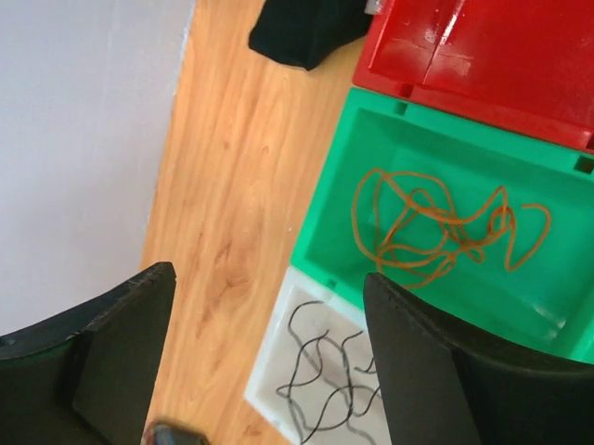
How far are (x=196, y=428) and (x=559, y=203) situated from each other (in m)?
0.44

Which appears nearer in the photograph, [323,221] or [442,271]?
[323,221]

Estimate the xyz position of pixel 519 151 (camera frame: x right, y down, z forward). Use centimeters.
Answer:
(10.3, -3.3, 19.3)

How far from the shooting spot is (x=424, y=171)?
29.4 centimetres

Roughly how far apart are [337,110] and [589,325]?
0.726ft

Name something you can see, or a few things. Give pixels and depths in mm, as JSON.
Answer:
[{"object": "green bin", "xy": [338, 185], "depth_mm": 257}, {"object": "red bin", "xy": [518, 56], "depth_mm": 254}, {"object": "white tray", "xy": [282, 347], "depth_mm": 298}]

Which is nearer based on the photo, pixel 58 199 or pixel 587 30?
pixel 587 30

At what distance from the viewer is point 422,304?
11.0cm

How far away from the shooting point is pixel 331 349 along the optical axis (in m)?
0.33

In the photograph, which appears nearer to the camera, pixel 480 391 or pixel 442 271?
pixel 480 391

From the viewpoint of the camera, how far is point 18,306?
40.7 centimetres

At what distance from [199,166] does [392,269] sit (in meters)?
0.24

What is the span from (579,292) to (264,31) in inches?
12.06

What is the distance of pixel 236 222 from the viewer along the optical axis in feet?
1.34

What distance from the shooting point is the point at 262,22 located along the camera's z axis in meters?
0.35

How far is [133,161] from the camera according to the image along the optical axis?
1.452 ft

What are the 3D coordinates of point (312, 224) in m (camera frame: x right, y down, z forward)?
(0.009, 0.002, 0.260)

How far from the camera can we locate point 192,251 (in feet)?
1.48
